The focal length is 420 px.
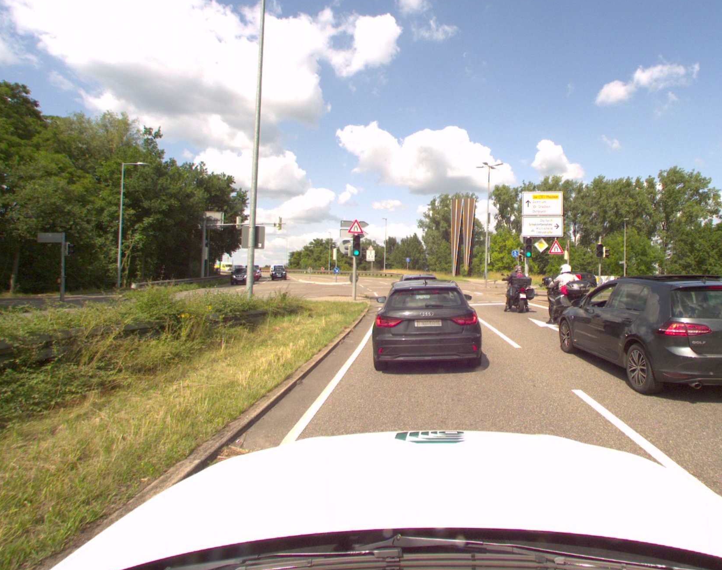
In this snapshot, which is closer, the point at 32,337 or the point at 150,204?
the point at 32,337

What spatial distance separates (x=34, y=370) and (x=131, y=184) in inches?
1235

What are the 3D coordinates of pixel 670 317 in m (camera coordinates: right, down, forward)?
(3.61, 0.38, 4.44)

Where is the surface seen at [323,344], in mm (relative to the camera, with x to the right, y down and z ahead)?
(-657, 1167, 8700)

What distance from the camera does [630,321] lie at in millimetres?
5137

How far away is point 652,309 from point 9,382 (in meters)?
6.86

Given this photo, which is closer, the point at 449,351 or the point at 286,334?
the point at 449,351

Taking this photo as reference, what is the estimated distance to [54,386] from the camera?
15.1ft

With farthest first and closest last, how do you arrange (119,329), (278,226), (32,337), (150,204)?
(278,226) → (150,204) → (119,329) → (32,337)

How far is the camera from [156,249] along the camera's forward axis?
39158mm

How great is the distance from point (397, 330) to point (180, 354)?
3.11 m

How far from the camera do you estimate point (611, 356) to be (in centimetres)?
555

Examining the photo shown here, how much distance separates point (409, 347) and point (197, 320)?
403cm

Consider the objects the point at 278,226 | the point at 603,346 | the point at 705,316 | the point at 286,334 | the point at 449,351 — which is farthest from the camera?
the point at 278,226

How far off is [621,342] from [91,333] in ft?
22.3

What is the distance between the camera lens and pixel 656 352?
4.46 meters

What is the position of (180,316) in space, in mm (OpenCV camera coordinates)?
(-2885, 492, 7553)

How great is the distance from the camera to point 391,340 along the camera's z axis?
631 centimetres

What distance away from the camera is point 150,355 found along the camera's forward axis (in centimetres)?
588

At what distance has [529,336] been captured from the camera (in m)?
9.28

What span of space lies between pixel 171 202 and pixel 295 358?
29967mm

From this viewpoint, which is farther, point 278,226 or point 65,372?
point 278,226

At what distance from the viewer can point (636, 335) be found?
4.94 m
